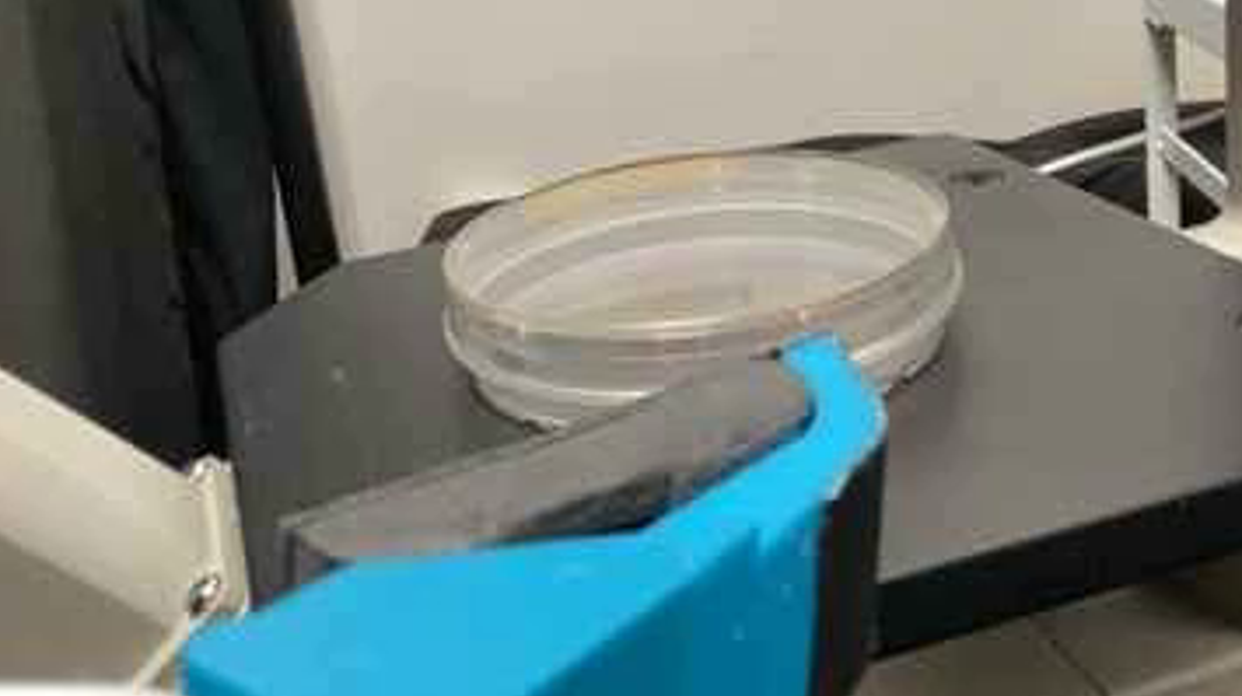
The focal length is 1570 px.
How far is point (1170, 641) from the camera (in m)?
0.269
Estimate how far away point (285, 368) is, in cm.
28.9
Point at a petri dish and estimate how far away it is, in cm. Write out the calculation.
Position in the image: (610, 281)
Edges: (446, 310), (957, 255)
Size in the image = √((957 − 446)² + (310 − 255)²) = 514 px
True size ≈ 8.5 cm
Distance from the camera = focal length × true size / size in the image = 1570 × 8.5 / 514 = 26.0 cm
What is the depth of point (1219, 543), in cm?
21.2
